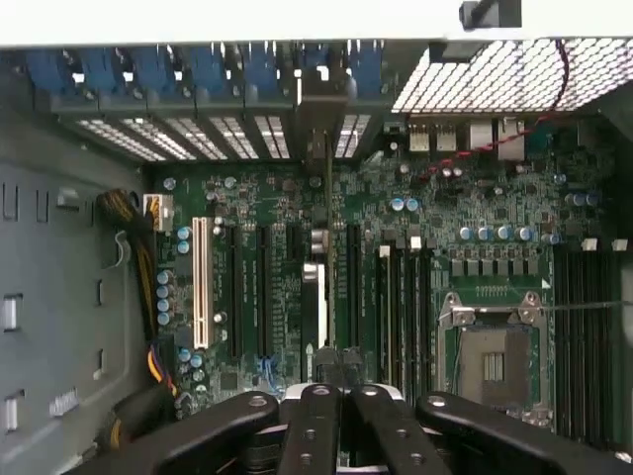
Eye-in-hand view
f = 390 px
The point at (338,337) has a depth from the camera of 10.4 inches.
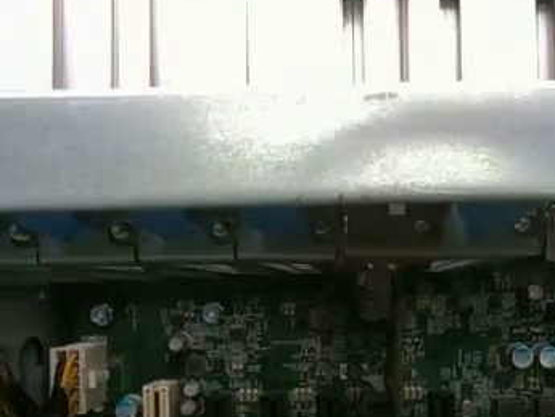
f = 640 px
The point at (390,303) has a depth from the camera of 9.0 inches.
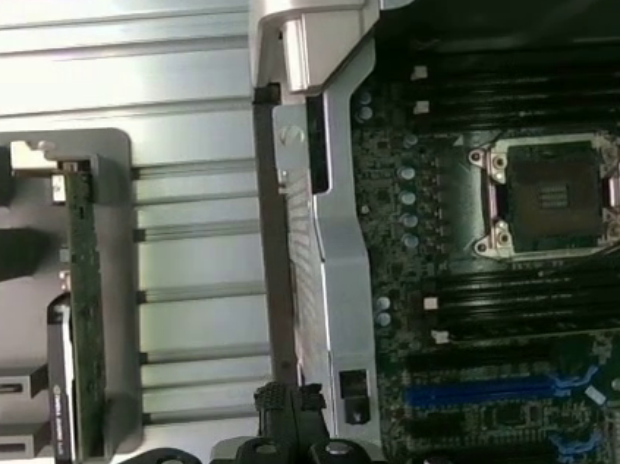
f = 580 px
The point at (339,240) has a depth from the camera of 8.3 inches.
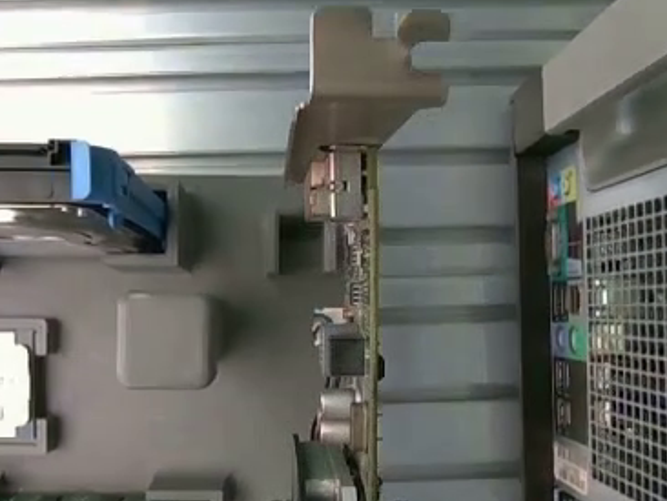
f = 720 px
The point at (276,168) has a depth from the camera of 14.3 inches.
